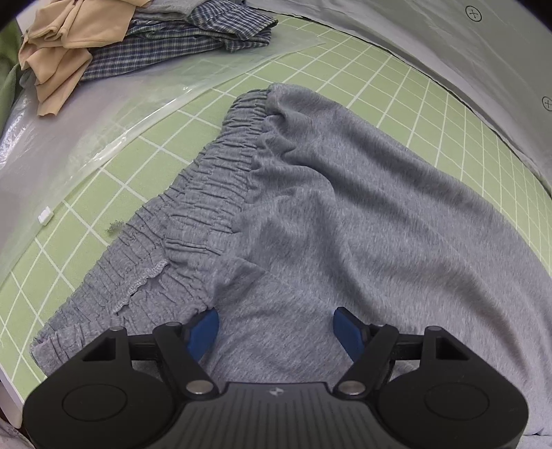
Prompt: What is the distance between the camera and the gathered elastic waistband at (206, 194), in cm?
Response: 16.6 centimeters or so.

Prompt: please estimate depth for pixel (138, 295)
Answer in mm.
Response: It's roughly 143 millimeters from the lens.

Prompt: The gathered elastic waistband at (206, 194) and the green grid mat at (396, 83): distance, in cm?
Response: approx 31.5 centimeters

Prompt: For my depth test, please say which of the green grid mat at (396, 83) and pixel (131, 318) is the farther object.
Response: My answer is the green grid mat at (396, 83).

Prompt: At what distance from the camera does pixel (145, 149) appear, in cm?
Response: 20.1 centimeters, roughly.

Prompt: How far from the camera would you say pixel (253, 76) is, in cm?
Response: It's roughly 24.6 centimeters from the lens.

